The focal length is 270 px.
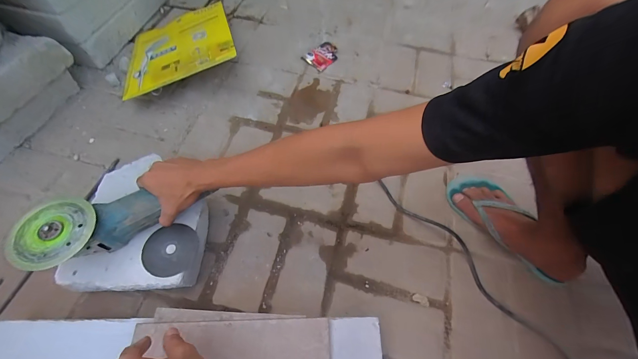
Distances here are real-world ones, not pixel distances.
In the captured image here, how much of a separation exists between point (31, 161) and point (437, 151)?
0.824m

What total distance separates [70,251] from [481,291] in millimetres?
652

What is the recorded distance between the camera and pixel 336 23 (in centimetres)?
99.4

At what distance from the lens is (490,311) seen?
477 mm

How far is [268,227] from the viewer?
0.556m

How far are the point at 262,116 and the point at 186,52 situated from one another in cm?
24.4

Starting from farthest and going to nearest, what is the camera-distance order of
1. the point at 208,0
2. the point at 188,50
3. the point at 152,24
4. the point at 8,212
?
1. the point at 208,0
2. the point at 152,24
3. the point at 188,50
4. the point at 8,212

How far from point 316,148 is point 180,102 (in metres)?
0.546

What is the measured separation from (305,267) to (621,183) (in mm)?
454

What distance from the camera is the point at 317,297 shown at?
495mm

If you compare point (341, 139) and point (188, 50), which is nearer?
point (341, 139)

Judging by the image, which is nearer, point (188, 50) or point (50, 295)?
point (50, 295)

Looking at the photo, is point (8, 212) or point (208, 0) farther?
point (208, 0)

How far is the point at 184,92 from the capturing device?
0.725m

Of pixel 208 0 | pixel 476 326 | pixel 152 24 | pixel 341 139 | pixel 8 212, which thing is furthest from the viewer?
pixel 208 0

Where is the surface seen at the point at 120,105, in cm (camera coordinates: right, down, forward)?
(-50.2, -18.7, 68.2)

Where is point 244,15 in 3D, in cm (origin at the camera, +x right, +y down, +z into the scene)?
(-24.4, -53.8, 88.8)

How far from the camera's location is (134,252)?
44.2 cm

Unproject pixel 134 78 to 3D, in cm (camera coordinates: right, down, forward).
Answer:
(-45.8, -25.1, 66.9)

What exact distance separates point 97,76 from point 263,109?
18.55 inches

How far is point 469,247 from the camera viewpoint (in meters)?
0.531

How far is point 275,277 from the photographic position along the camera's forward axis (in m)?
0.511

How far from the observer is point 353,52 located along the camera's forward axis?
0.809 meters
